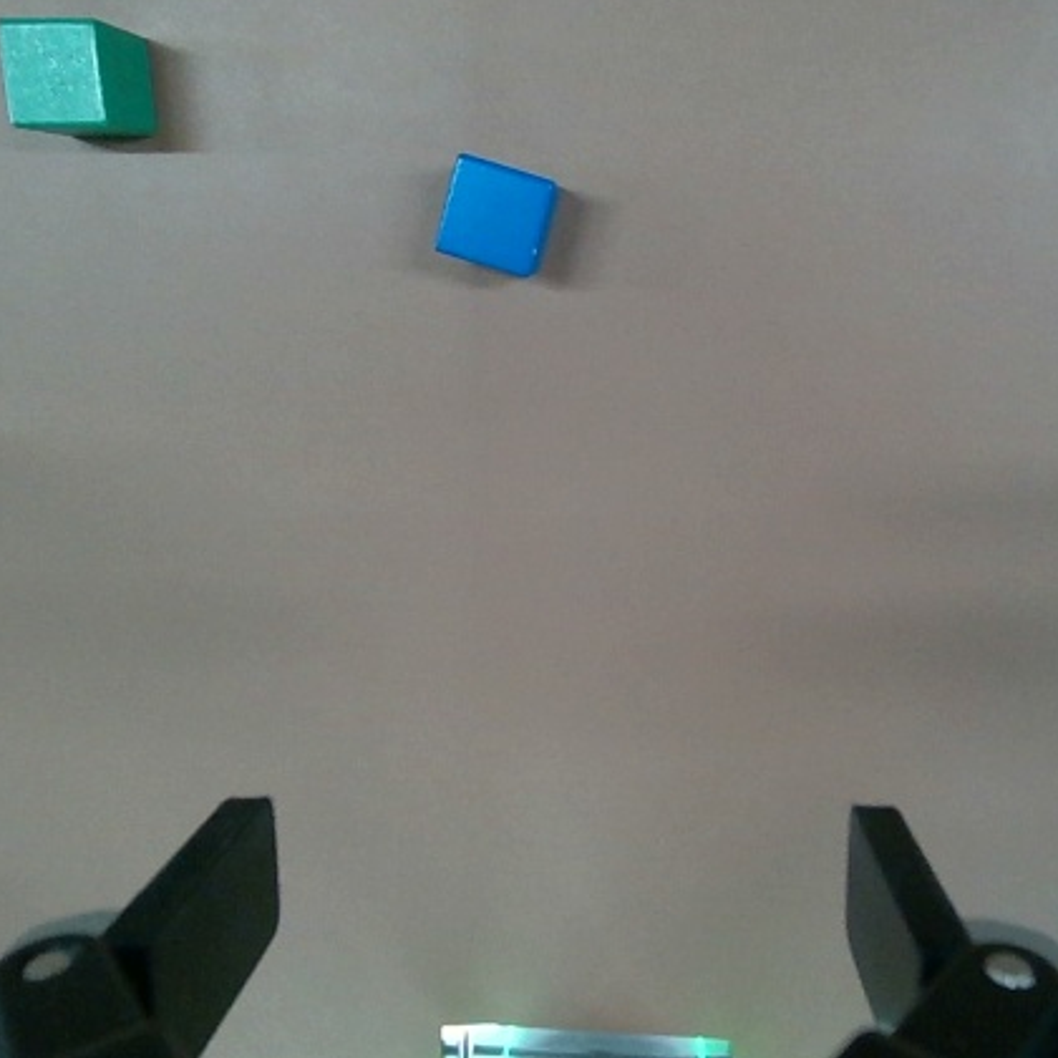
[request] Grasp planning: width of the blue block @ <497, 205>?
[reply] Approximately 52 millimeters.
